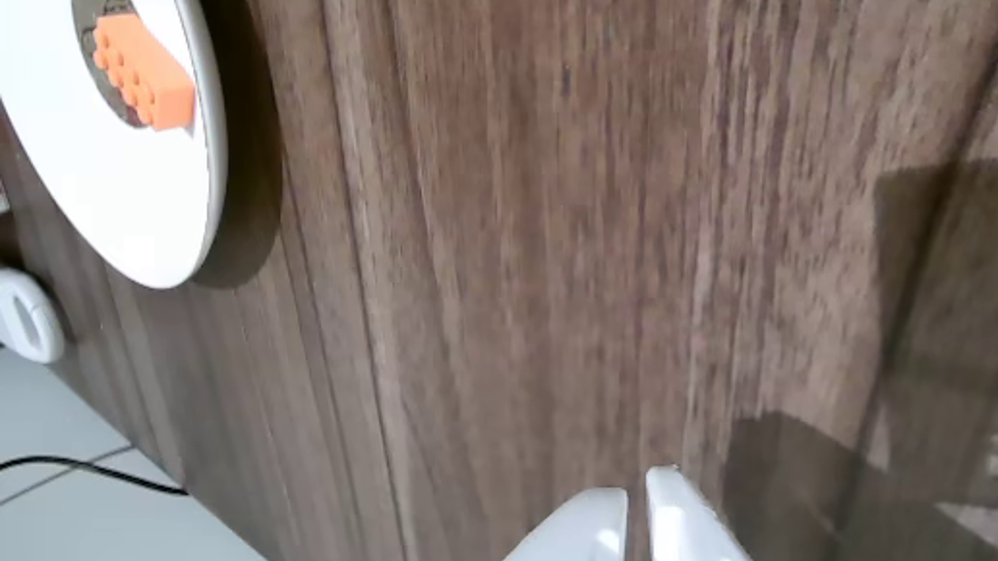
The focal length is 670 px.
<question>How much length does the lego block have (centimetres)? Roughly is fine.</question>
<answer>4cm</answer>
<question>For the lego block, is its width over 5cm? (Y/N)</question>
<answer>N</answer>
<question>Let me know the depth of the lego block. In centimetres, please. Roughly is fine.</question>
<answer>20cm</answer>
